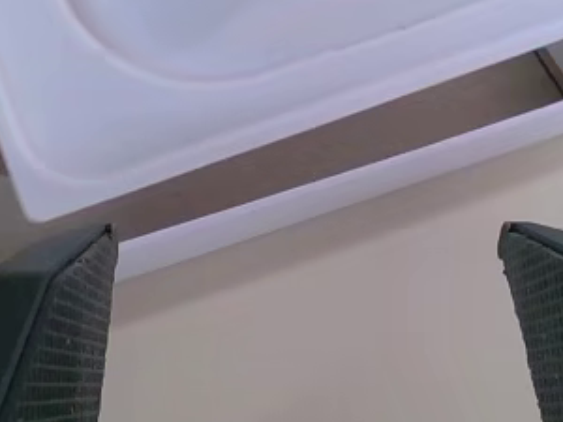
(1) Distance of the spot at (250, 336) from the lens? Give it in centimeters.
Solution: 16 centimeters
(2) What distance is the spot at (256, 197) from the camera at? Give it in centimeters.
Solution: 18 centimeters
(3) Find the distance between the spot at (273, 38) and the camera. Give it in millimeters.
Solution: 153 millimeters
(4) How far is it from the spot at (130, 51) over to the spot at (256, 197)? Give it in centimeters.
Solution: 5 centimeters
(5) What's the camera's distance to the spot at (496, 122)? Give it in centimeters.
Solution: 20 centimeters
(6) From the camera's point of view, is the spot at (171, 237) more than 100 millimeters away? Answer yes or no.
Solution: yes
